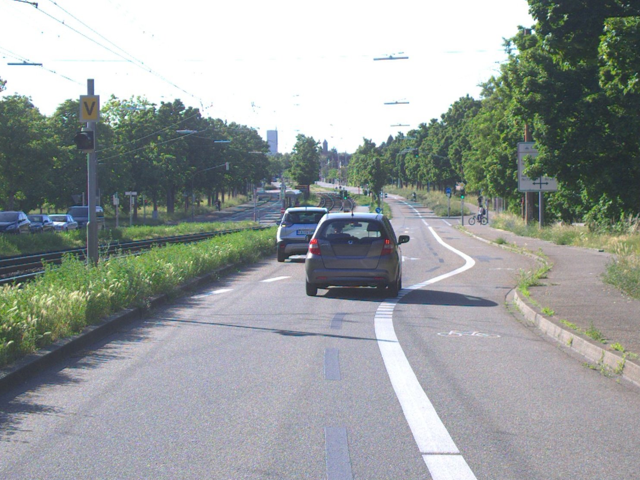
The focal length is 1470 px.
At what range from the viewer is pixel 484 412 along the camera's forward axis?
11358mm

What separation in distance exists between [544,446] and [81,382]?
5.14 meters

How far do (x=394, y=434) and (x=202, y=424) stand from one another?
144cm

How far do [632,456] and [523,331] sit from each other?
1023 cm

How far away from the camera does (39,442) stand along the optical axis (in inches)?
388

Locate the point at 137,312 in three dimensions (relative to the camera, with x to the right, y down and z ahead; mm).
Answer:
(-2472, 981, 20042)

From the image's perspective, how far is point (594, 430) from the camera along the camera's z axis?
1049cm

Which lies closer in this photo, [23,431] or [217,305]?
[23,431]

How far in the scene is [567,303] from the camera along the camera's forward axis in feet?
76.3

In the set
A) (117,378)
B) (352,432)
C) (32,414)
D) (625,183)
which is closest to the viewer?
(352,432)

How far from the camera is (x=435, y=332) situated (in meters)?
19.3

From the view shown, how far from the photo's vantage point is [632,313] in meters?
20.7

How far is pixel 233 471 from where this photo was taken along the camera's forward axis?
343 inches

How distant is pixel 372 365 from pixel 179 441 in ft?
17.0

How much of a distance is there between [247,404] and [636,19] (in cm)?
1528

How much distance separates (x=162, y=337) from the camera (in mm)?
17994

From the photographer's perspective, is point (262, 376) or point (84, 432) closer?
point (84, 432)

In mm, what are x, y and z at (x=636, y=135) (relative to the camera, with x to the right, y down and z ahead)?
(11745, -3845, 54600)

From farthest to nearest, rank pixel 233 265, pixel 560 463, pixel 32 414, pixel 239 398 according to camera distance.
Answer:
1. pixel 233 265
2. pixel 239 398
3. pixel 32 414
4. pixel 560 463

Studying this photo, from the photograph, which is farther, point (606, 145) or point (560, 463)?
point (606, 145)

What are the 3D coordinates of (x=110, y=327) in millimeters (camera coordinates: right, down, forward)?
(-2525, 1047, 17848)

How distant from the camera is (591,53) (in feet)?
82.3

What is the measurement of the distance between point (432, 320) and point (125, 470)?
12.5 meters
